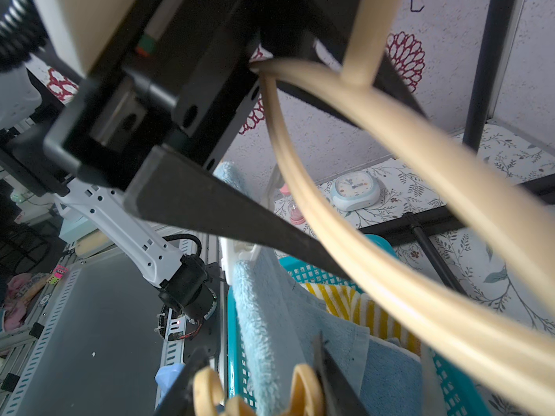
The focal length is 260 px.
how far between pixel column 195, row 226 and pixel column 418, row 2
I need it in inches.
27.6
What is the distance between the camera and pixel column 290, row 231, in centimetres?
8.4
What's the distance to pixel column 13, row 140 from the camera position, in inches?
10.6
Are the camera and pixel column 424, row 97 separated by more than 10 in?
Yes.
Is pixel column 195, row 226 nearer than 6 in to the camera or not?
Yes.
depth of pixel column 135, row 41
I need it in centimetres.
7.1
